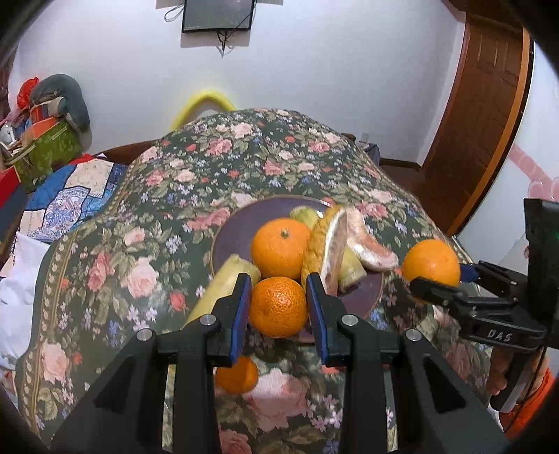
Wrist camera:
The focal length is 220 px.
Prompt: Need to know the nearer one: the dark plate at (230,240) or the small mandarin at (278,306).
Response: small mandarin

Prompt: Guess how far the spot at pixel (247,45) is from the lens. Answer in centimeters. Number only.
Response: 94.5

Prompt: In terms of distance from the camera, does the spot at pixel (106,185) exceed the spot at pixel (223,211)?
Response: Yes

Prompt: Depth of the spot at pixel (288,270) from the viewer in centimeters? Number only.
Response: 18.8

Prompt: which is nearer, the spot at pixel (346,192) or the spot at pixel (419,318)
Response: spot at pixel (419,318)

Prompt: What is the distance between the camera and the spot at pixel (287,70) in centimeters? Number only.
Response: 113.0

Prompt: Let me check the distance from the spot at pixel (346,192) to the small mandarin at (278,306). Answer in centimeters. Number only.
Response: 30.0

